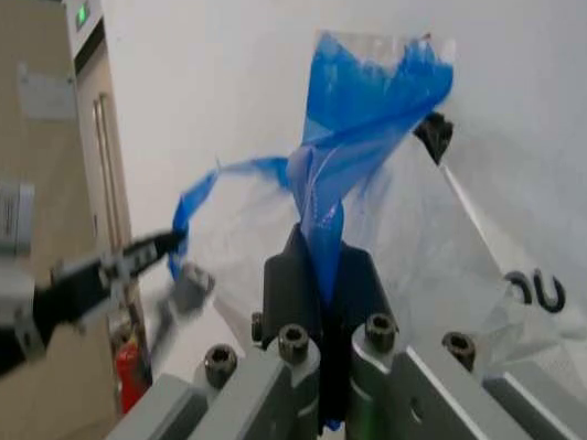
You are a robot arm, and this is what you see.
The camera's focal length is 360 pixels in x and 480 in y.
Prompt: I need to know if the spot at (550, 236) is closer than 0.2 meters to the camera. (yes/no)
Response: No.

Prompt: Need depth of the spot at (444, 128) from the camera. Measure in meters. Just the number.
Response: 0.44

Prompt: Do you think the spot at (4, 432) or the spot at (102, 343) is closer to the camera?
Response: spot at (4, 432)

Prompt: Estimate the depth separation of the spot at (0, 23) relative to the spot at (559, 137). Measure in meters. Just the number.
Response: 1.47

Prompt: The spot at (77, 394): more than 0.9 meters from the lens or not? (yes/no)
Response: Yes.

